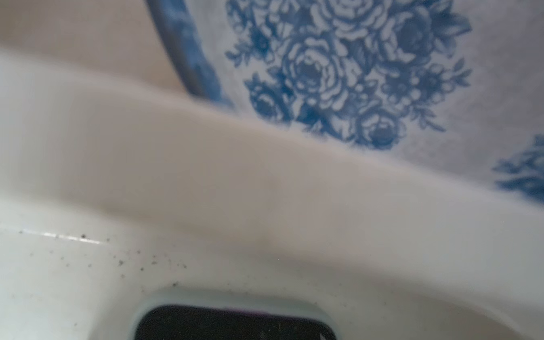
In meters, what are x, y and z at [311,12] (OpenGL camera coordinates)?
(0.013, 0.054, -0.111)

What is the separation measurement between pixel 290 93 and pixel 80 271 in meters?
0.096

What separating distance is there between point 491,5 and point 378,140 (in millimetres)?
55

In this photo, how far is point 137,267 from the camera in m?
0.085

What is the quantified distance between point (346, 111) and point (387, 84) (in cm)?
1.9

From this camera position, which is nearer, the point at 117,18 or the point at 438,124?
the point at 117,18

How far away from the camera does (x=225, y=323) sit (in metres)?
0.092

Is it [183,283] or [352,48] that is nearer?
[183,283]

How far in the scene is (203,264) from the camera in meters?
0.092

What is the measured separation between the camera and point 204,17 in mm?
99

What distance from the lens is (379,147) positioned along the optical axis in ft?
0.392

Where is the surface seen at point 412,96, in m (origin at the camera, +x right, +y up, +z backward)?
(0.053, 0.026, -0.120)

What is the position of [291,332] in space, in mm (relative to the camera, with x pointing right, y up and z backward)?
(7, -57, -99)

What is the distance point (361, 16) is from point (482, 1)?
40 millimetres

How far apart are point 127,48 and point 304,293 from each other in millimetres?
104

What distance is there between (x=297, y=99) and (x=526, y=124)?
85mm

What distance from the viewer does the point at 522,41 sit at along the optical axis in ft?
0.384

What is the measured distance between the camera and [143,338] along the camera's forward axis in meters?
0.084

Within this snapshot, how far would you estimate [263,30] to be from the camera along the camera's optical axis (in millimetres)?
106

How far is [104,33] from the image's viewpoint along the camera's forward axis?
0.087 m

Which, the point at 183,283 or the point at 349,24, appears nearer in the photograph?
the point at 183,283
